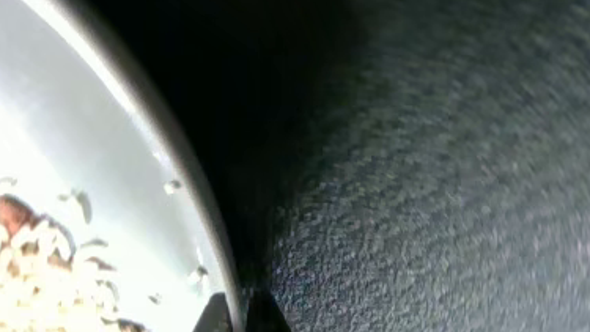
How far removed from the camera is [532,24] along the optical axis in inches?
2.90

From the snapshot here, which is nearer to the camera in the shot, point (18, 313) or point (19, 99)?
point (19, 99)

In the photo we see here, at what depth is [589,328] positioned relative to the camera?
97 mm

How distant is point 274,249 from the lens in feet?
0.33

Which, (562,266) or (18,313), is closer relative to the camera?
(562,266)

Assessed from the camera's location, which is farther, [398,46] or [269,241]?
[269,241]

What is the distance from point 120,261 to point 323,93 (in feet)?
0.18

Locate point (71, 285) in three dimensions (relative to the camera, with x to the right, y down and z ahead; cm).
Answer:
(-4.8, 2.6, 10.7)

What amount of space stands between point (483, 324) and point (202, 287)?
0.05 m

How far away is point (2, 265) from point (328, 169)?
7.5 centimetres

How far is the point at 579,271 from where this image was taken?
92 millimetres

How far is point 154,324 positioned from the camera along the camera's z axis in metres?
0.11

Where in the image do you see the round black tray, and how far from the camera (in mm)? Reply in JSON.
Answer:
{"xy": [499, 170], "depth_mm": 85}

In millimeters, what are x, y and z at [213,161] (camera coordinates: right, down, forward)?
(-15, -1, 93)

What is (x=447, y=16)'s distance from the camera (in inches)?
2.94

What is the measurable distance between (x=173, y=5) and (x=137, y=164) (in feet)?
0.10

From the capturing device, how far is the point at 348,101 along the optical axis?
0.272ft

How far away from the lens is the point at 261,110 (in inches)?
3.40
